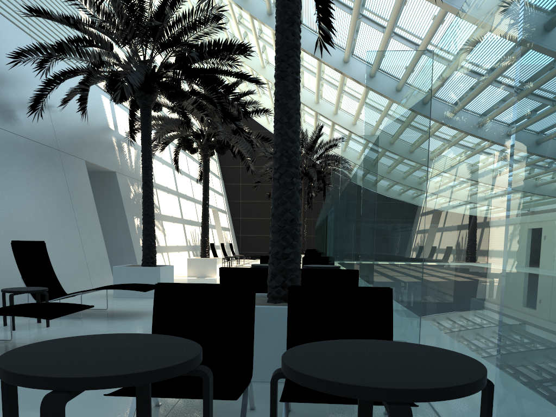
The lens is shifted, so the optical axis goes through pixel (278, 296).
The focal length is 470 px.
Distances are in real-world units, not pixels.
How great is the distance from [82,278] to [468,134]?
31.8ft

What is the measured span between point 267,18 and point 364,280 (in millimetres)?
14405

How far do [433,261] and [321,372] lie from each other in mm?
2330

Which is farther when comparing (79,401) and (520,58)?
(79,401)

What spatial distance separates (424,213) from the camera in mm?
3749

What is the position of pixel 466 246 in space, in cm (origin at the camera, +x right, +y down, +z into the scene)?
(110, -29, 277)

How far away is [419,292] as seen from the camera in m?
3.82

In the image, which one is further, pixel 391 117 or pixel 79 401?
pixel 391 117

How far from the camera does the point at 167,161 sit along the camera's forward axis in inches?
789

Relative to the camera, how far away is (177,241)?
19.1 m

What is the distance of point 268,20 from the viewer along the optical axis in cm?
1519

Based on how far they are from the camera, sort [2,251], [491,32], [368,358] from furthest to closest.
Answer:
[2,251], [491,32], [368,358]

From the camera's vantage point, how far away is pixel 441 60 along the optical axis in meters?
3.38

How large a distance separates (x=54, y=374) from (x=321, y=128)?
72.0ft

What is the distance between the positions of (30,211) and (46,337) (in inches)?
181

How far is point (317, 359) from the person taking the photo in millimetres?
1612

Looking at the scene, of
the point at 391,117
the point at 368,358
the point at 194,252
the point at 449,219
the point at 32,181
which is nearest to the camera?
the point at 368,358

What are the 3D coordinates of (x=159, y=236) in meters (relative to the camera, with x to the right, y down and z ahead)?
(-4.23, -2.15, 16.96)

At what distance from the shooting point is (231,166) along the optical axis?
34.3 metres

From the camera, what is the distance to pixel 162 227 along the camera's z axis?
686 inches

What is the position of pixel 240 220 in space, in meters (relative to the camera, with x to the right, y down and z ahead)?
(-2.72, -5.55, 34.64)

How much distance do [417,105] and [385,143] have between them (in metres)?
0.37

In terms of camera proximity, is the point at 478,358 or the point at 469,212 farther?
the point at 469,212
